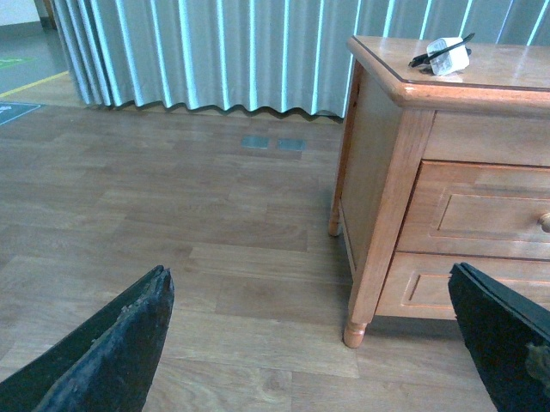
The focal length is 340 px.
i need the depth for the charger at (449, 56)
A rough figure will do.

~38 centimetres.

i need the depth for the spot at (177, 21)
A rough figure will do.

~163 centimetres.

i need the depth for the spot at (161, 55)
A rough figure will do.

~172 centimetres.

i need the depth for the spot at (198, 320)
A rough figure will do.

~73 centimetres.

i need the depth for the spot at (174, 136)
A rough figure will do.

~164 centimetres.

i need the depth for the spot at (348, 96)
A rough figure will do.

~75 centimetres.

